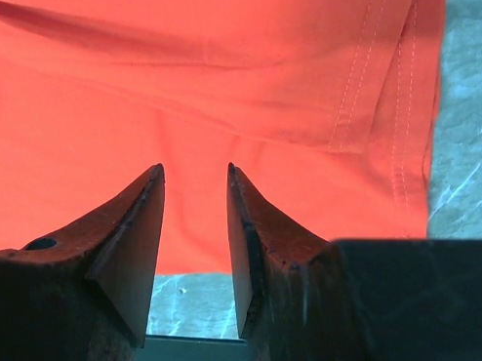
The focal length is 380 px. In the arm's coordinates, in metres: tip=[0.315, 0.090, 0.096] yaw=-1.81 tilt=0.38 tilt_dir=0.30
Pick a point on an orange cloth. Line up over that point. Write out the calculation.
Orange cloth: at (81, 41)
Where the gripper would land: (230, 82)
Gap right in the image: about -0.088 m
Gap up in the image: about 0.020 m
Image right, in the arm's axes = (cos(yaw), sin(yaw)) = (cos(-1.81), sin(-1.81)) = (-0.237, -0.972)
Image up, in the arm's axes = (-sin(yaw), cos(yaw)) = (0.972, -0.237)
Move = gap right * image right + gap up * image up = -0.088 * (-0.237, -0.972) + 0.020 * (0.972, -0.237) = (0.040, 0.081) m
New position = tip + move = (0.315, 0.090) + (0.040, 0.081) = (0.355, 0.171) m
Length of the move = sqrt(0.040^2 + 0.081^2) = 0.090 m
Lined up already (within 0.02 m)? 0.090 >= 0.02, so no
